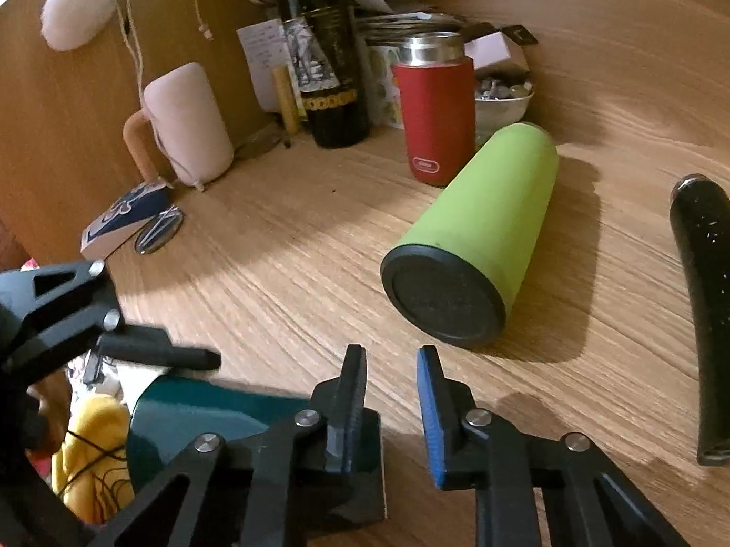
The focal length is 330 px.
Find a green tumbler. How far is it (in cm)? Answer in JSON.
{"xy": [453, 275], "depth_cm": 13.2}
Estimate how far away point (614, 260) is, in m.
0.192
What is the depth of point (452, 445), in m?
0.071
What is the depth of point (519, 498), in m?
0.050
